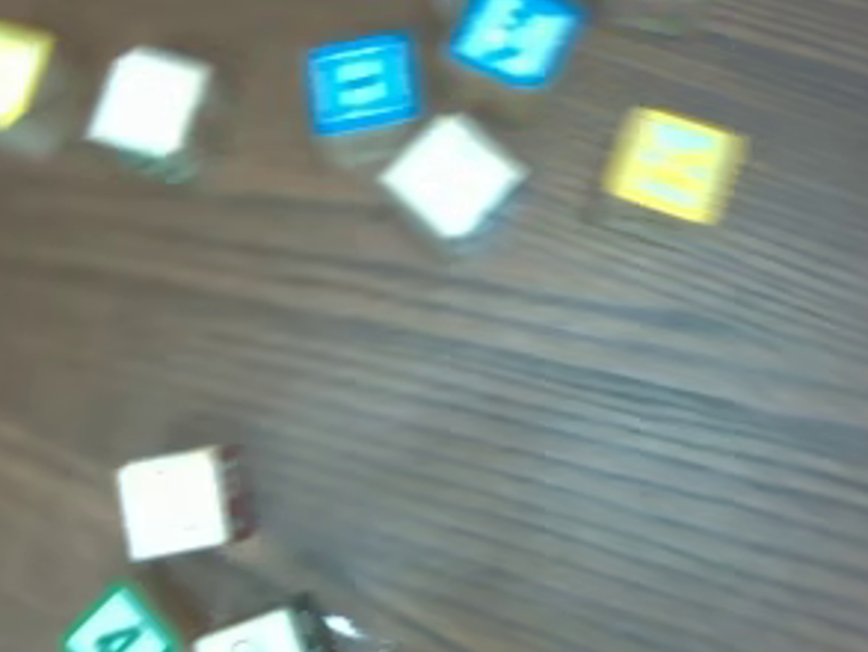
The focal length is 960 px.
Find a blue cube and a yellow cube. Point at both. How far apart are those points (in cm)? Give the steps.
Blue cube: pixel (516, 31), depth ≈ 29.7 cm
Yellow cube: pixel (673, 152), depth ≈ 28.6 cm
Gap in the image plane ≈ 6.0 cm
Depth gap = 29.7 − 28.6 = 1.1 cm
Straight-line distance = √(gap in the image plane² + depth gap²) = √(6.0² + 1.1²) = 6.1 cm
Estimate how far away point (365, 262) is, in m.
0.327
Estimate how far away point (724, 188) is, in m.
0.313
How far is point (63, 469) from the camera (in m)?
0.332
